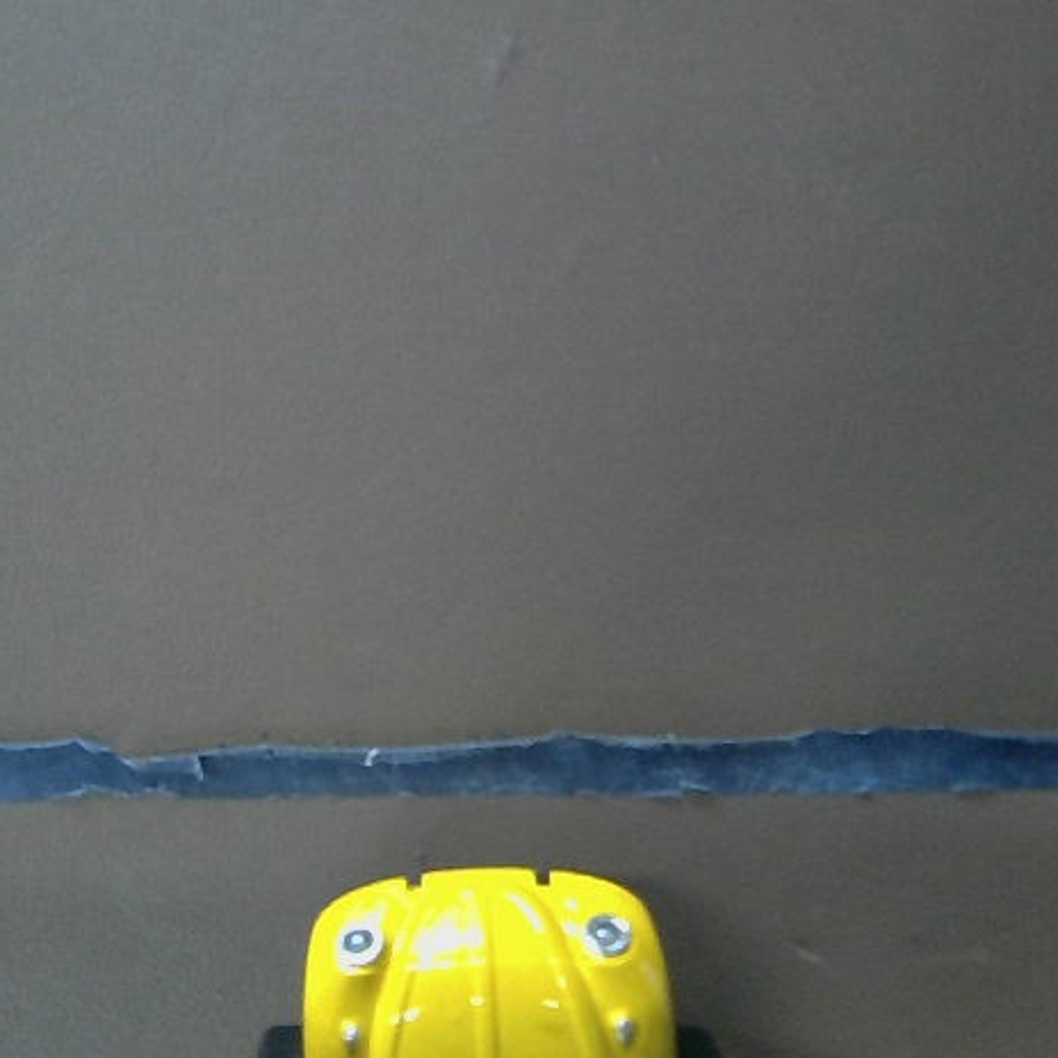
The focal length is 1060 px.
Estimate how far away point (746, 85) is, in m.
0.159
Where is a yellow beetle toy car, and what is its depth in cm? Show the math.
Location: (461, 961)
Opposite edges: (306, 962), (664, 962)
Size in pixels = 664 − 306 = 358 px
Physical size ≈ 4.4 cm
Depth = focal length × physical size ÷ size in pixels = 1060 × 4.4 ÷ 358 = 13.0 cm
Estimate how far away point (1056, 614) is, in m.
0.156
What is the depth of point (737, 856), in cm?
15.8
